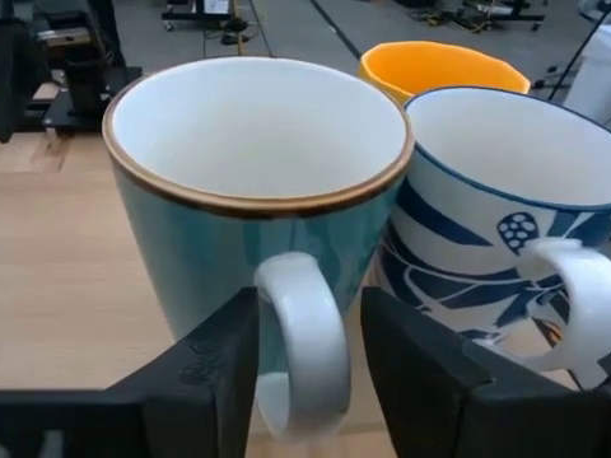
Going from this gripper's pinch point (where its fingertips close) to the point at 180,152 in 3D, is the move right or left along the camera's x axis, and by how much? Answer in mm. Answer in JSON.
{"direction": "left", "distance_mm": 47}

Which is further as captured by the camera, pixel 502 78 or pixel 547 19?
pixel 547 19

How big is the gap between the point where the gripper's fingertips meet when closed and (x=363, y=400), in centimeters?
10.5

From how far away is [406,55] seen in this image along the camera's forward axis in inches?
10.05

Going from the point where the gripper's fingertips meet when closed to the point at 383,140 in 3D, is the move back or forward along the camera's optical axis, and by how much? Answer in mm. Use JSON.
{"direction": "forward", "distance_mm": 29}

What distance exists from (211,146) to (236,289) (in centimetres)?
6.5

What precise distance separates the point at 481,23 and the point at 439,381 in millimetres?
4651

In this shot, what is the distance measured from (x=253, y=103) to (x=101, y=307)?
13.6 cm

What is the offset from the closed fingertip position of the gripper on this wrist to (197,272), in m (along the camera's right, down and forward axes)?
(-0.032, -0.007, 0.003)

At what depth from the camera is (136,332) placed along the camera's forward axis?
20.2 cm

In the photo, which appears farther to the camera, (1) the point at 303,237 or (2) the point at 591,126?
(2) the point at 591,126

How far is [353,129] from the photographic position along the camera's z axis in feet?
0.494

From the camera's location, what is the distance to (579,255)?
0.427ft

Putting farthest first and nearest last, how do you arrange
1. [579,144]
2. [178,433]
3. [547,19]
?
[547,19], [579,144], [178,433]

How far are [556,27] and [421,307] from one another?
5162 millimetres

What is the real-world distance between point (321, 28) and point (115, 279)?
401.6 centimetres

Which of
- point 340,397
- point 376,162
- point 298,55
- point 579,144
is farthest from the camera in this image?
point 298,55

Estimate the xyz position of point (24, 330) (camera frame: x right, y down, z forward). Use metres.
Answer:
(-0.141, 0.051, 0.195)

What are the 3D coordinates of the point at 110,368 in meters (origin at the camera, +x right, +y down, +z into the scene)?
(-0.092, 0.066, 0.186)

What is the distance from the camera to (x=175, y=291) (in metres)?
0.125

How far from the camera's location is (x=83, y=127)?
1.962 feet

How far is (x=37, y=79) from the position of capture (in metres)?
0.319

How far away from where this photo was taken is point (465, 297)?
0.162 meters

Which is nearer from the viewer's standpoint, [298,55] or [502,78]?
[502,78]

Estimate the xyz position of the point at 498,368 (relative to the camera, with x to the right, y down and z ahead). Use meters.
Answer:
(0.030, 0.022, 0.066)

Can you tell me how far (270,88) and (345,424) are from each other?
147 millimetres

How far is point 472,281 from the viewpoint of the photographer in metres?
0.155
